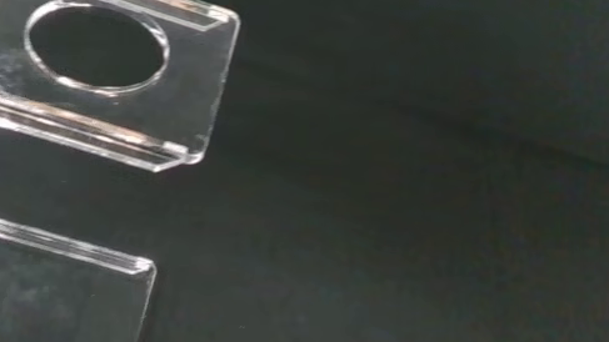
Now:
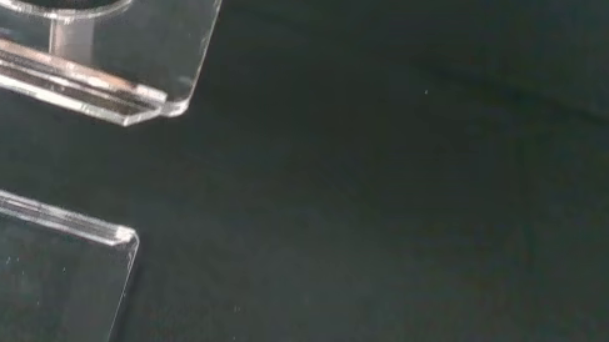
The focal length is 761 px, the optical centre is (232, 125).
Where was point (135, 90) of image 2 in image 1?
[163, 145]
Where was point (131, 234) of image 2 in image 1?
[149, 264]
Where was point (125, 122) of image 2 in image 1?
[155, 169]
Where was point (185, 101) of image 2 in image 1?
[201, 153]
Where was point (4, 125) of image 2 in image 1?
[36, 172]
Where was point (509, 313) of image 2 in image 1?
[482, 329]
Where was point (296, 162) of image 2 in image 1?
[292, 200]
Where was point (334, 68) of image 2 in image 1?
[323, 114]
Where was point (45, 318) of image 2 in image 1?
[78, 338]
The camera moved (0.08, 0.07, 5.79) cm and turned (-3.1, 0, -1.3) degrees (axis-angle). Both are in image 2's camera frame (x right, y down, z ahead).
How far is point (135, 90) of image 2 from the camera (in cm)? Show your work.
In image 1: (163, 145)
Lens distortion: small
Without the rotation = (163, 145) rotated by (3.1, 0, 1.3) degrees = (163, 102)
Parallax in x = 163 - 135 = 28 px
Pixels from centre = 163 - 232 = -69 px
Depth = (focal length * move right - pixels from centre * move ahead) / parallax = (761 * 0.08 - (-69) * 5.79) / 28 = (60.88 - (-399.51)) / 28 = 460.39 / 28 = 16.4 cm
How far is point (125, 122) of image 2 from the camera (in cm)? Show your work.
In image 1: (155, 169)
Lens distortion: small
Without the rotation = (155, 169) rotated by (3.1, 0, 1.3) degrees = (155, 126)
Parallax in x = 155 - 125 = 30 px
Pixels from centre = 155 - 232 = -77 px
Depth = (focal length * move right - pixels from centre * move ahead) / parallax = (761 * 0.08 - (-77) * 5.79) / 30 = (60.88 - (-445.83)) / 30 = 506.71 / 30 = 16.9 cm
